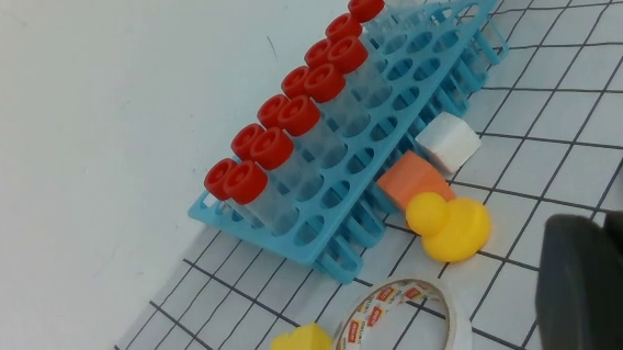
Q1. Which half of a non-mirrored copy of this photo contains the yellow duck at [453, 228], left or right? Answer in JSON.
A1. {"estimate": "right"}

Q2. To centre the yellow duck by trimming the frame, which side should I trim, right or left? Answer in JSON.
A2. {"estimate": "left"}

